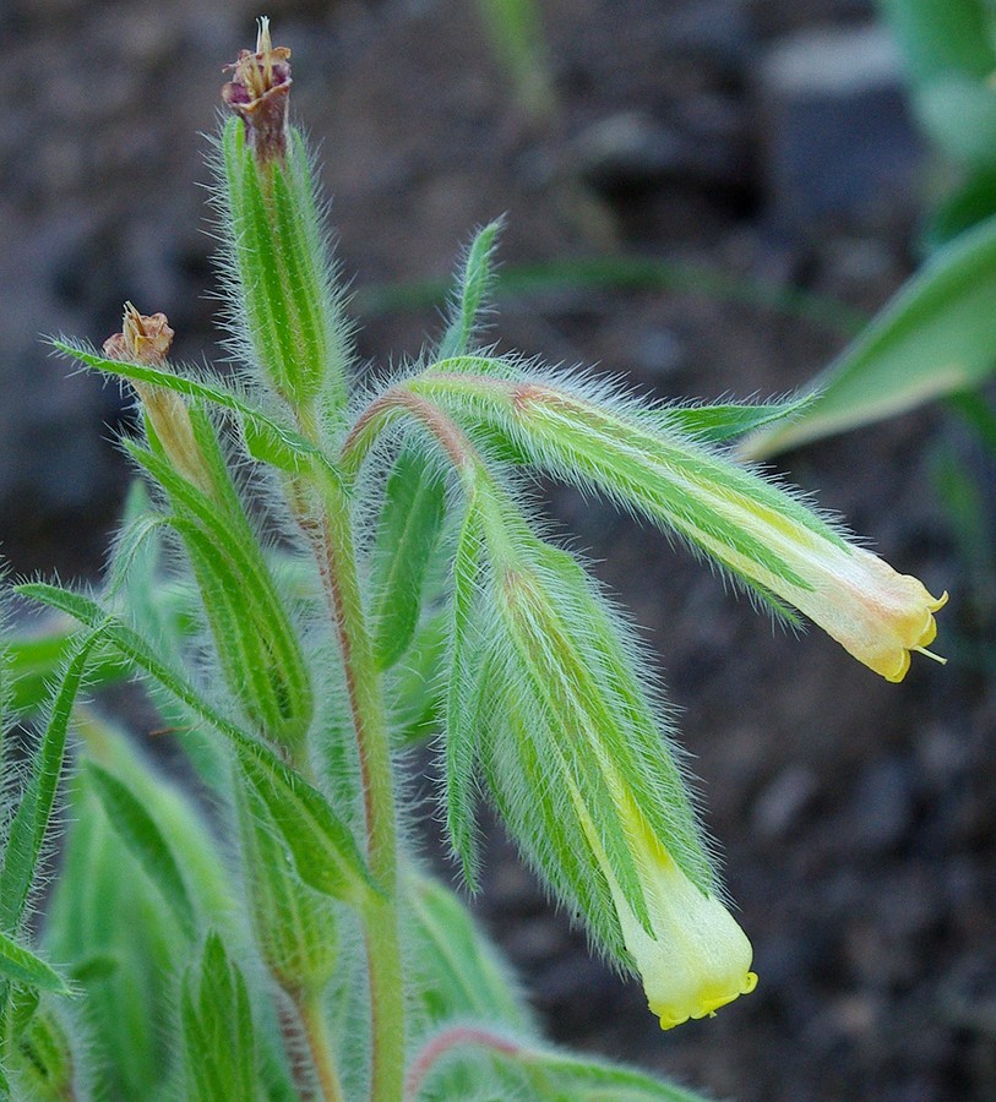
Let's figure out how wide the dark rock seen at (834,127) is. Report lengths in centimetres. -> approximately 1.8 centimeters
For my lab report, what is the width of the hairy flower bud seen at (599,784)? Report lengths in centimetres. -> approximately 0.8 centimeters
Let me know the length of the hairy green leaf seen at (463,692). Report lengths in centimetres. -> approximately 1.8 centimeters
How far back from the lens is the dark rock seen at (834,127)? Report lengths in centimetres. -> approximately 26.0 centimeters
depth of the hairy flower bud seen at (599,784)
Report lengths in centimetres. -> approximately 10.2 centimeters
